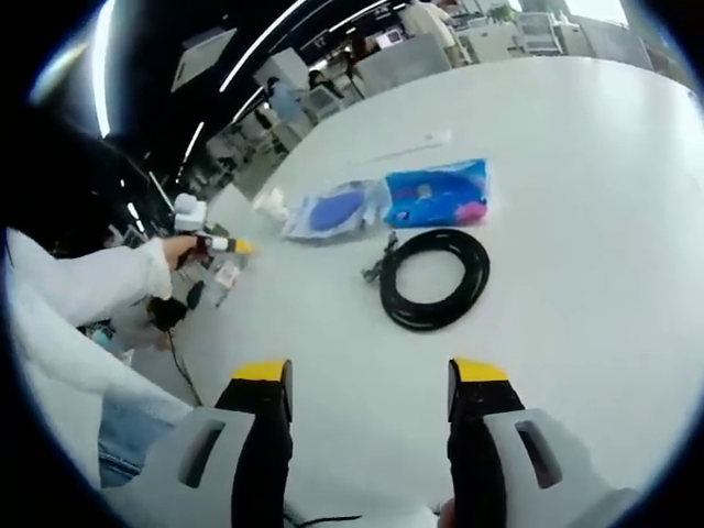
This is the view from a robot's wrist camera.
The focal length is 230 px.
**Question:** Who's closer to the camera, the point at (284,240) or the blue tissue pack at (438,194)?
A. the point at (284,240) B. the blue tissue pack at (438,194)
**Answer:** B.

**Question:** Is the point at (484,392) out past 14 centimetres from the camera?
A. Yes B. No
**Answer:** B.

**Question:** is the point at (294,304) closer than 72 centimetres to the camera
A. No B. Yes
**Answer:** B.

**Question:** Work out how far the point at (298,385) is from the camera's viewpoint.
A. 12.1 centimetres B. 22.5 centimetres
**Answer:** B.

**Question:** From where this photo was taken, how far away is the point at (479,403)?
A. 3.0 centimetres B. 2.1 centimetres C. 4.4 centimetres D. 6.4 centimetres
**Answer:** D.

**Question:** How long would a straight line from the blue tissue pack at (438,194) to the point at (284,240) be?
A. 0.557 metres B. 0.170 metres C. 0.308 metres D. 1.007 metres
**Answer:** C.

